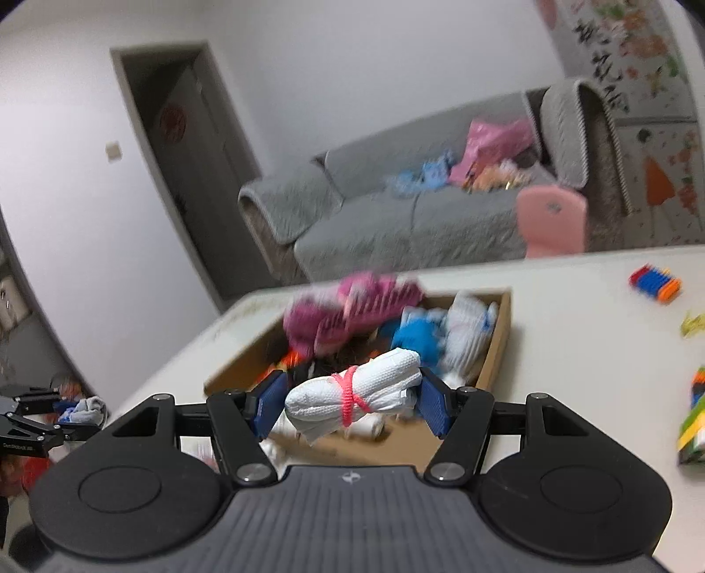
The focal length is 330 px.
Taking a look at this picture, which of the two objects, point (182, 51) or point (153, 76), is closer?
point (182, 51)

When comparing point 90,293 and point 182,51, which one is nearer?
point 90,293

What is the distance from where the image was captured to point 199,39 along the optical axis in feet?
5.28

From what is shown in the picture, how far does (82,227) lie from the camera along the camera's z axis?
1.12m

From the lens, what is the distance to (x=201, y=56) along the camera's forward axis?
1675 mm

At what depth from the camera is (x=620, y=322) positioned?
26.3 centimetres

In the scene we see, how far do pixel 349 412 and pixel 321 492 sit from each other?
0.08m

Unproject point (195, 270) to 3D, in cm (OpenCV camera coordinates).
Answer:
(-84.9, -16.0, 165.7)

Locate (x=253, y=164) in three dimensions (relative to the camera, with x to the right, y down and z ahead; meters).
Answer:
(-0.669, -0.933, 2.069)

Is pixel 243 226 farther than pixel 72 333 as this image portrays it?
Yes

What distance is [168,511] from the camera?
0.122 ft

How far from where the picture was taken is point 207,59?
1.69 metres

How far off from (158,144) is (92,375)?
6.381 ft

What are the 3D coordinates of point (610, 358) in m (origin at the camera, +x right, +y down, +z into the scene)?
(0.248, 0.056, 0.236)

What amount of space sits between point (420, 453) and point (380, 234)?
1064 mm

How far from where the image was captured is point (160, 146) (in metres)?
2.15

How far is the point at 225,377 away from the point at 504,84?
67.18 inches

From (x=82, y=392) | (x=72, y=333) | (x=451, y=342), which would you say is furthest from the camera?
(x=82, y=392)

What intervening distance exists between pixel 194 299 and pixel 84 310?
0.63 m

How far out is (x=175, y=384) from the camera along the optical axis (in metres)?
0.54

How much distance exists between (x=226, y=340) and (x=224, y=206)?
1.94 m

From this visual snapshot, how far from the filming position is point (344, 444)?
284 mm

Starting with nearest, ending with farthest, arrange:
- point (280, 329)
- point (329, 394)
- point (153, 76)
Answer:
point (329, 394) → point (280, 329) → point (153, 76)
